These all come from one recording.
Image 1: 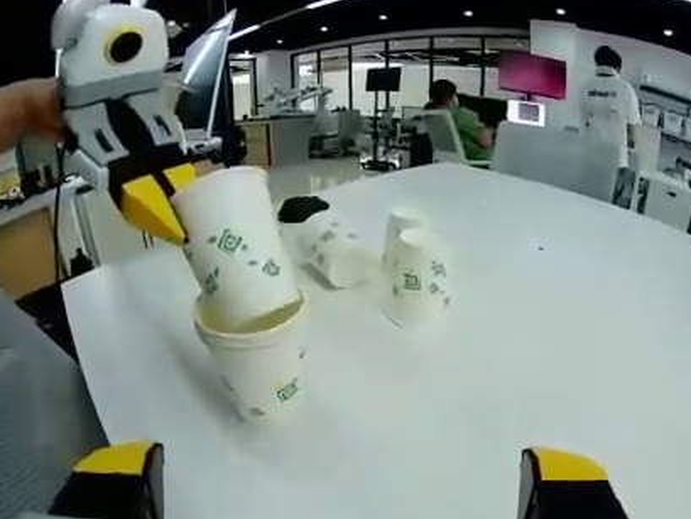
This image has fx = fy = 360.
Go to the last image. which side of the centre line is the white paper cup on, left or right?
Left.
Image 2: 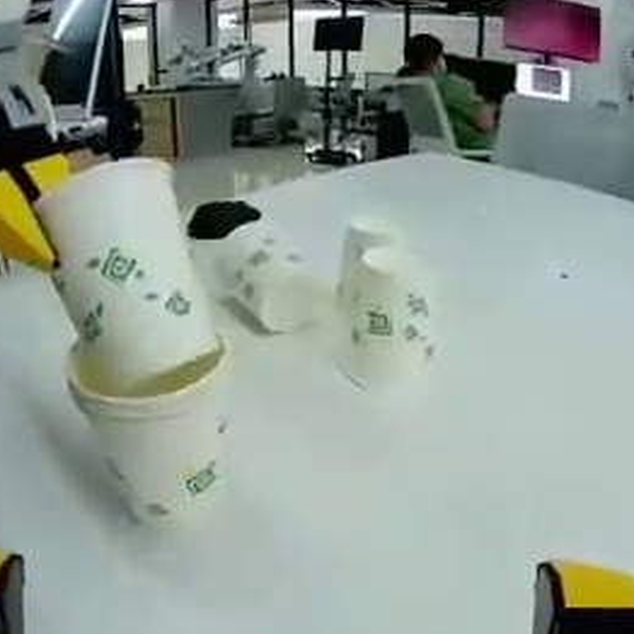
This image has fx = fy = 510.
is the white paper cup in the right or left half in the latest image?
Left.
